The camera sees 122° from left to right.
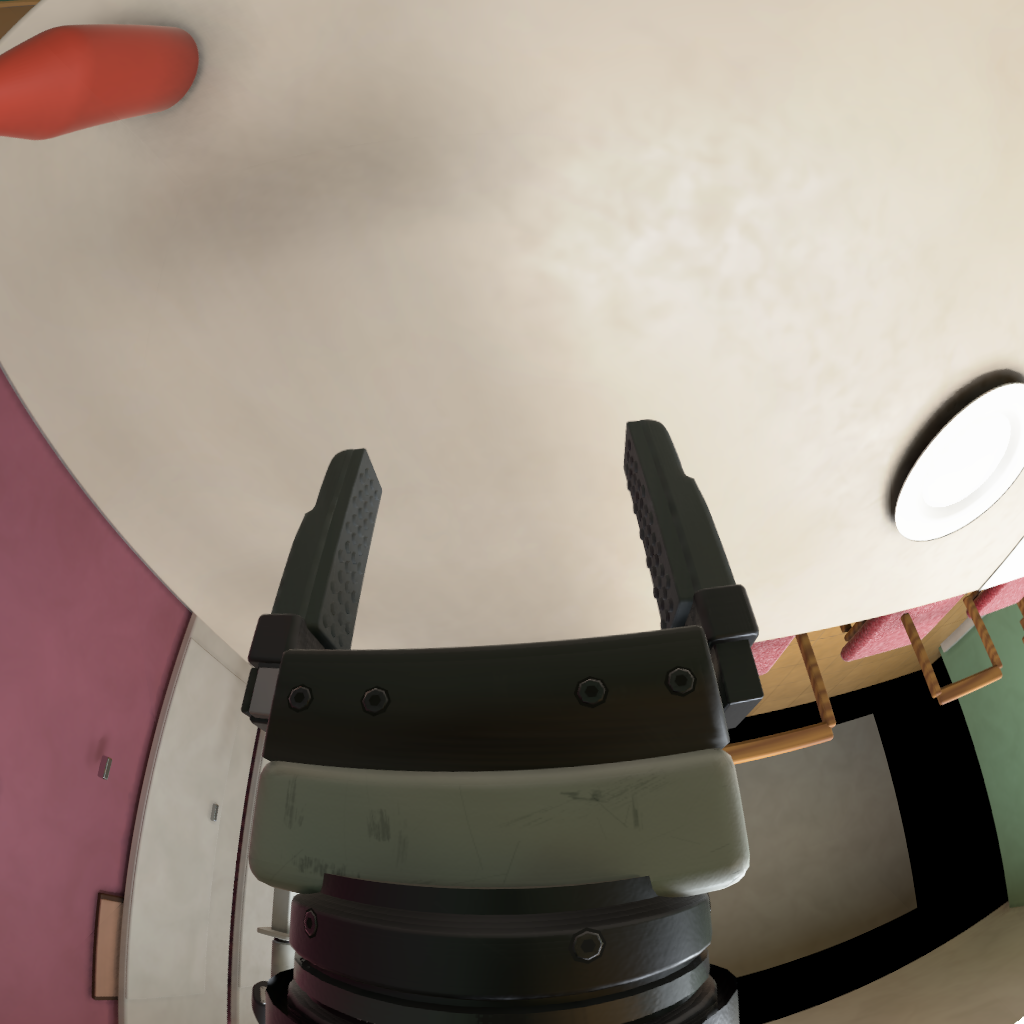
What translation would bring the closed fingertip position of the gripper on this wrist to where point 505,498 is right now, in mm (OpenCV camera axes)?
(-1, 4, 276)

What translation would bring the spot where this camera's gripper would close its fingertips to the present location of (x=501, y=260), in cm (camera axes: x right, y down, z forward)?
(-0.2, -13.3, 12.9)

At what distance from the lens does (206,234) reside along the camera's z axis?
22.5 cm

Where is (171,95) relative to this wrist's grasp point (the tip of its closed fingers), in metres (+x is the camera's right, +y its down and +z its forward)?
(-0.180, -0.209, 0.013)

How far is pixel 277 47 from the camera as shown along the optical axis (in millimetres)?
148

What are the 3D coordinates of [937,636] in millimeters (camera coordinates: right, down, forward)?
(4032, 1180, 3209)

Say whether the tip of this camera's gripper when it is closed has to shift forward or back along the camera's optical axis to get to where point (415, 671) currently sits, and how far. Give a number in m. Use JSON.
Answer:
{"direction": "back", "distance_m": 0.061}

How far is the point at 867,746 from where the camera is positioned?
471.2 centimetres

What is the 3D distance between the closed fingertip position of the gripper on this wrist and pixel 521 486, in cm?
26.7

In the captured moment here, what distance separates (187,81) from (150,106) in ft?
0.09

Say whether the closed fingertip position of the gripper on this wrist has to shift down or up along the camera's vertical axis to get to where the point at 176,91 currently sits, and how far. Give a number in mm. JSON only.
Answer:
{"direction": "up", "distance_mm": 212}

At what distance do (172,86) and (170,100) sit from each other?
0.045 ft

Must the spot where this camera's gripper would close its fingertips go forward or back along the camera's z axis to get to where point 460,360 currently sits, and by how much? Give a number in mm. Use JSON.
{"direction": "forward", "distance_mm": 179}

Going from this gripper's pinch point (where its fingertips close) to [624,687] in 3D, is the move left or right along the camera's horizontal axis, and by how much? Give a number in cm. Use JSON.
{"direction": "right", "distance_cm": 2.0}

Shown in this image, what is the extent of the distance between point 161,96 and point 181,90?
18mm

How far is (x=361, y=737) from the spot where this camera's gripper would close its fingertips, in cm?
8.4

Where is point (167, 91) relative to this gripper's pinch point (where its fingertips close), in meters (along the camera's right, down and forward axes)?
(-0.177, -0.206, 0.007)

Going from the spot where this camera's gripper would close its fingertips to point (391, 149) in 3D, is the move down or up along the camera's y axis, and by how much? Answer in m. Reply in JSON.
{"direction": "up", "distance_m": 0.181}

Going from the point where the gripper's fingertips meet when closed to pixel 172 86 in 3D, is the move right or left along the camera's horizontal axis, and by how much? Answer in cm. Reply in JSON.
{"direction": "left", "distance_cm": 17.5}

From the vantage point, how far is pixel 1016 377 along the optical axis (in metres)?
0.28
